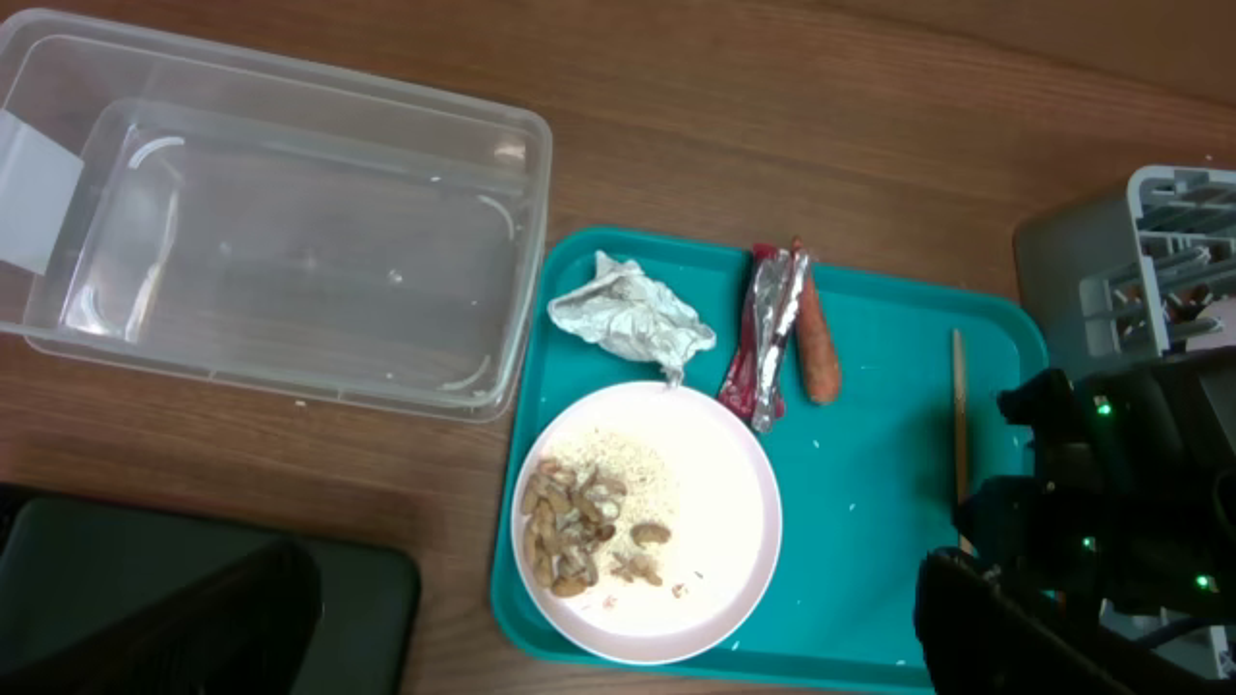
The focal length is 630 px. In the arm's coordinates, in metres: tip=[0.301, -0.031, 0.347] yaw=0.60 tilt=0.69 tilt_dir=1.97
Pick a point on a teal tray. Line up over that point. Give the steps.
Teal tray: pixel (860, 452)
Going straight down, the gripper lands at: (533, 506)
Error right in the image ≈ 0.246 m
Error up in the image ≈ 0.041 m
Image right, in the arm's axes = (cos(yaw), sin(yaw)) = (cos(0.60), sin(0.60)) = (0.825, 0.565)
Image up, in the arm's axes = (-sin(yaw), cos(yaw)) = (-0.565, 0.825)
Move = error right × image right + error up × image up = 0.246 × (0.825, 0.565) + 0.041 × (-0.565, 0.825) = (0.180, 0.173) m
Target = tip + move = (0.301, -0.031) + (0.180, 0.173) = (0.481, 0.142) m
Length of the move = √(0.180² + 0.173²) = 0.250 m
Lined up to begin with (within 0.02 m)? 0.250 ≥ 0.02, so no
